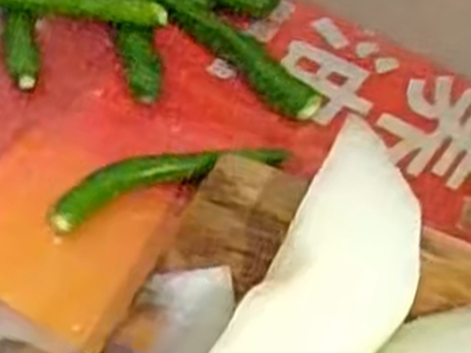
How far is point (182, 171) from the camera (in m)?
0.522
